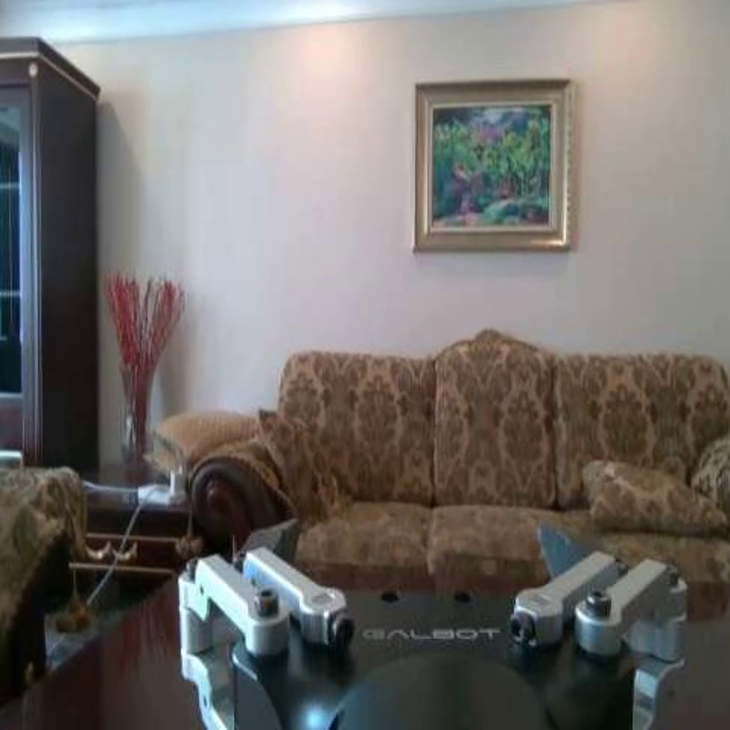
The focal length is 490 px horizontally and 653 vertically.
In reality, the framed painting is 0.76 m wide.
